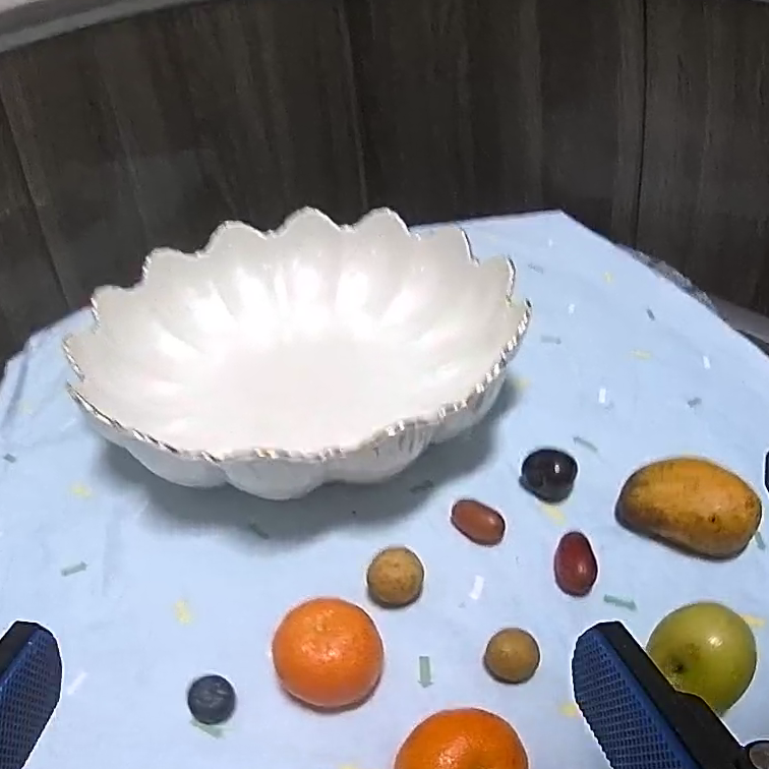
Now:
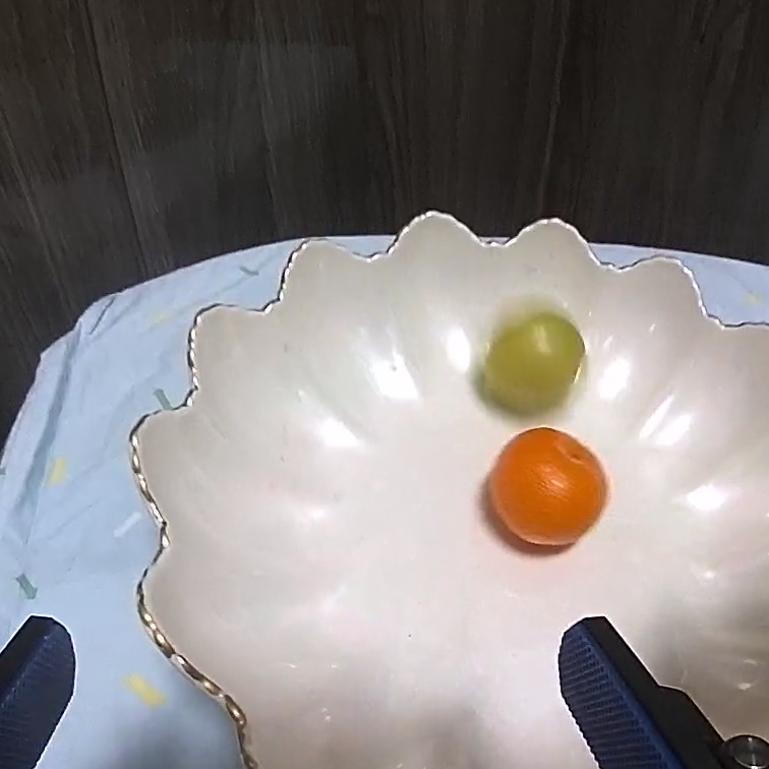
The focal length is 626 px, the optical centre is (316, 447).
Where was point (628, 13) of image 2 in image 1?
[391, 75]
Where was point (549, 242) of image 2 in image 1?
[308, 226]
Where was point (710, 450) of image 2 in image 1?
[427, 315]
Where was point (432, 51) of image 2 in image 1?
[249, 139]
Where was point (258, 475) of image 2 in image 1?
[140, 373]
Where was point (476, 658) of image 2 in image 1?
[272, 434]
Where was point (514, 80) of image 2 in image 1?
[320, 148]
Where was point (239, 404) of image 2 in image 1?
[125, 337]
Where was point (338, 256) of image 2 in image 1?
[176, 259]
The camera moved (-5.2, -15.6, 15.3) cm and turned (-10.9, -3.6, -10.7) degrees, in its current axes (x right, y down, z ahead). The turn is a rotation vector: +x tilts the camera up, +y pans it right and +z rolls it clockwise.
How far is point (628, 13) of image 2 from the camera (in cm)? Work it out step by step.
Same point in image 1: (391, 75)
Lens distortion: too large to triangulate
Estimated depth ≈ 40.4 cm
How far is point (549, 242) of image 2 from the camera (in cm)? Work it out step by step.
Same point in image 1: (308, 226)
Lens distortion: too large to triangulate
Estimated depth ≈ 27.7 cm
